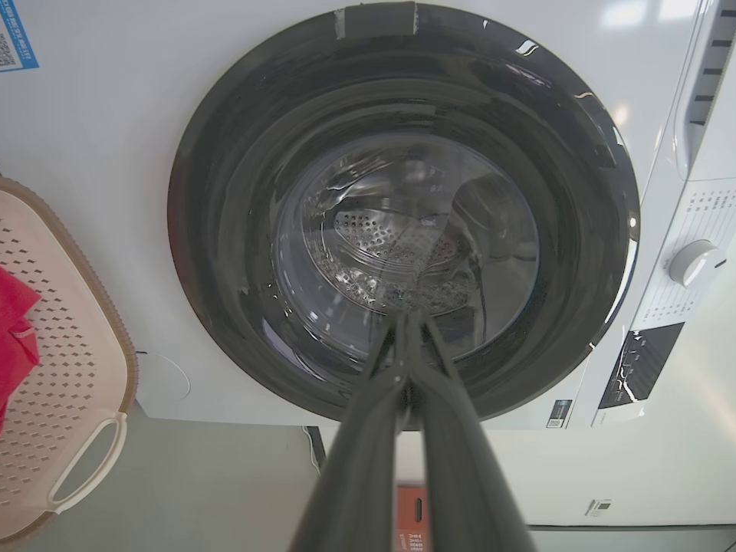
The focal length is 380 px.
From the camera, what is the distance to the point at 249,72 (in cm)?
34.8

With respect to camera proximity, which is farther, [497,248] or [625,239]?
[497,248]

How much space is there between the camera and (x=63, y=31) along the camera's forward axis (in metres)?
0.38

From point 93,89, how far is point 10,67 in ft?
0.30

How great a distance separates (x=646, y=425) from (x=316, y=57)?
79.8cm

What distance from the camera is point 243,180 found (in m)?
0.40

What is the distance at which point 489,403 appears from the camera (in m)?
0.48

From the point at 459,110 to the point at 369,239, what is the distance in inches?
7.42

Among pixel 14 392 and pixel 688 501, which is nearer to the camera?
pixel 14 392

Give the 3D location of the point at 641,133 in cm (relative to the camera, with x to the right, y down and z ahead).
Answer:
(27.1, -14.3, 34.7)

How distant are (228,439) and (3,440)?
1.985 ft

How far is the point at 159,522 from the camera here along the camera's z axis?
0.73 metres

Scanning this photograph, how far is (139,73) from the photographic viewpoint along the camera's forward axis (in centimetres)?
39.1

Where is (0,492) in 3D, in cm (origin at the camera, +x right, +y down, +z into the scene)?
(-36.9, 21.7, 38.9)

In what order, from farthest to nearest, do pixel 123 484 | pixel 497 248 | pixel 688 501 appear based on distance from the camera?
pixel 688 501 > pixel 123 484 > pixel 497 248

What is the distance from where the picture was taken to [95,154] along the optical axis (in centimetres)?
44.2

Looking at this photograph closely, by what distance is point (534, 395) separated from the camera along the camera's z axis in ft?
1.51

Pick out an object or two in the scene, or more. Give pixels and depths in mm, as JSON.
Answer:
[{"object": "basket", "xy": [68, 345], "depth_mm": 485}]
